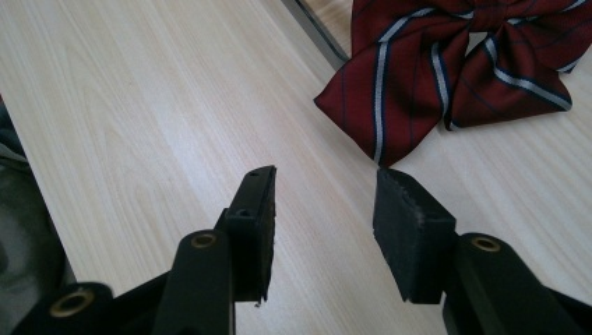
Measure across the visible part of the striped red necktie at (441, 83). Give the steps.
True span ≈ 12.4 cm
Endpoints: (330, 83), (560, 83)
Apparent span = 560 − 330 = 230 px
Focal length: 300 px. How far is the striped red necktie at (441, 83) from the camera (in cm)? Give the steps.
Distance = focal length × true span / apparent span = 300 × 12.4 / 230 = 16.2 cm
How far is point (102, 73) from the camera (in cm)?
23.2
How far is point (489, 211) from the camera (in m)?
0.173
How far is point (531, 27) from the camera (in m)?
0.153
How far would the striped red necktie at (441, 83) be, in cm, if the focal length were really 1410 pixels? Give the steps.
Distance = focal length × true span / apparent span = 1410 × 12.4 / 230 = 76.0 cm
